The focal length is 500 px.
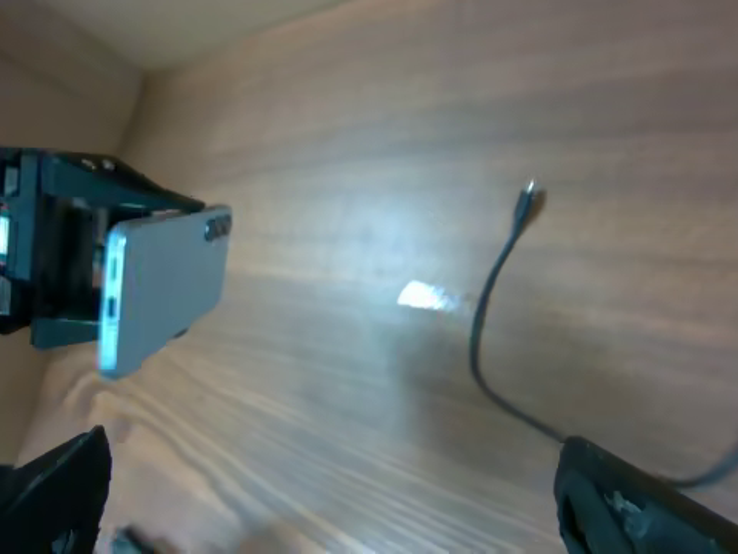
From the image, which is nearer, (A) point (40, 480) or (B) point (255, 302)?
(A) point (40, 480)

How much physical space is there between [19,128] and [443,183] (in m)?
0.733

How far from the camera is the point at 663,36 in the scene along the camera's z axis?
41.0 cm

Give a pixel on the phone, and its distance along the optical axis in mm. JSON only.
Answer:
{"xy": [162, 285], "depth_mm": 227}

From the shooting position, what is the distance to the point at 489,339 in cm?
42.0

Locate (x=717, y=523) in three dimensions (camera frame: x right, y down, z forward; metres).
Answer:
(0.044, 0.031, 0.066)

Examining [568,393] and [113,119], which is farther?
[113,119]

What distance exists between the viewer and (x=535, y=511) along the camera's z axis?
1.199ft

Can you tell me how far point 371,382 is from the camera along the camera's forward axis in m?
0.473

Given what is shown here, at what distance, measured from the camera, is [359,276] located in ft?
1.694

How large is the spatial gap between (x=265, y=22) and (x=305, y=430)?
599mm

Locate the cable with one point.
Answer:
(475, 357)

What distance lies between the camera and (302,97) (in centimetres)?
65.5

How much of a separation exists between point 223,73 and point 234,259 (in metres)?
0.347

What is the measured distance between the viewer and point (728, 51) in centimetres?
38.0

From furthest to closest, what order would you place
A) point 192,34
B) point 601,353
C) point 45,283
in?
point 192,34 → point 601,353 → point 45,283

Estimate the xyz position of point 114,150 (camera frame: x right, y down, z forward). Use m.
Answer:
(-0.486, -0.242, 0.916)

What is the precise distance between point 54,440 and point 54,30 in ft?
2.271

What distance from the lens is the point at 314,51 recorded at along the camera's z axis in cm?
66.7
